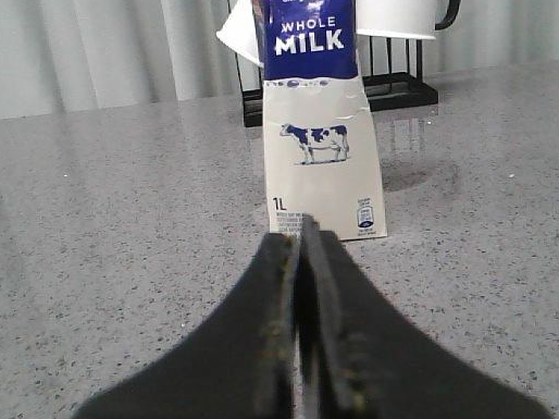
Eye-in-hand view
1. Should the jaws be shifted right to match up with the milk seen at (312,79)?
Yes
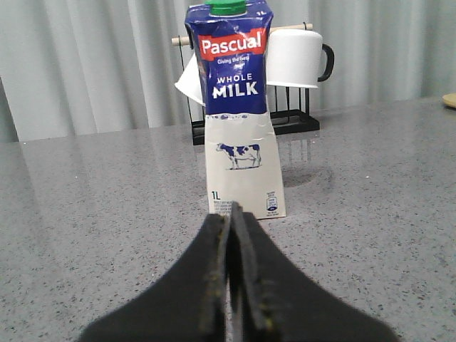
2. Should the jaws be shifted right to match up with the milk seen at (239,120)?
Yes
